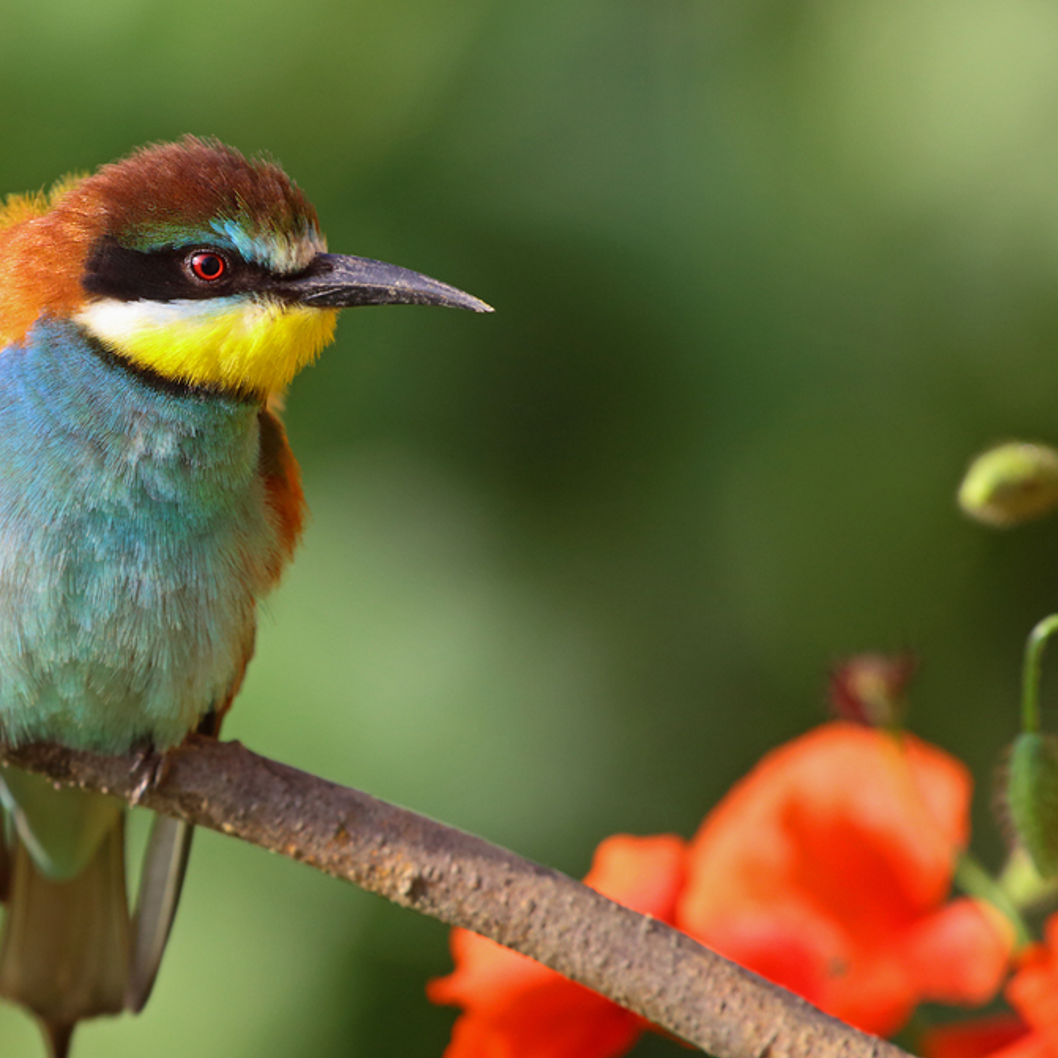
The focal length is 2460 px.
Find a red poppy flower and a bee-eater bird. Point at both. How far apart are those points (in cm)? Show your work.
Red poppy flower: pixel (847, 877), depth ≈ 41.1 cm
Bee-eater bird: pixel (85, 519), depth ≈ 47.1 cm
Difference across the image ≈ 14.8 cm
Depth difference = 47.1 − 41.1 = 6.0 cm
Distance = √(difference across the image² + depth difference²) = √(14.8² + 6.0²) = 16.0 cm
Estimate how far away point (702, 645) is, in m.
0.564
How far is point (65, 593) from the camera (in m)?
0.470
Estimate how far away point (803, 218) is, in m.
0.573
